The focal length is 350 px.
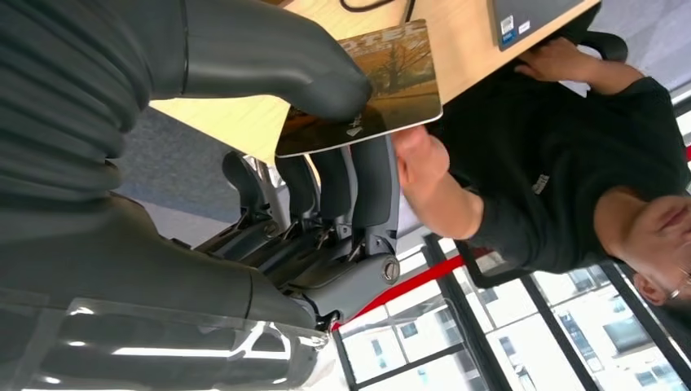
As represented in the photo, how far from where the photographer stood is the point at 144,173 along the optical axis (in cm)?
118.6

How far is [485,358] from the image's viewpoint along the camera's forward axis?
2.073m

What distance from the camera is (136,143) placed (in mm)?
1075

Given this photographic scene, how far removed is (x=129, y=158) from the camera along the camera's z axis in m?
1.112

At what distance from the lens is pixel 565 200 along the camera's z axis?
0.524 metres

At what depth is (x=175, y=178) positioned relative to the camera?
49.56 inches

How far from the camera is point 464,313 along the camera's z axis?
2.195 m

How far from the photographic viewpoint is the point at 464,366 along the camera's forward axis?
225.6 cm

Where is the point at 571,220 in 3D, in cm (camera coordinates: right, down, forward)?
(34.0, 3.0, 52.1)

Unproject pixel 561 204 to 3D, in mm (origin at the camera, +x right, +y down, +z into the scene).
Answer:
(327, 7, 524)

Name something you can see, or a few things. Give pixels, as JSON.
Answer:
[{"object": "card", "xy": [401, 80]}]
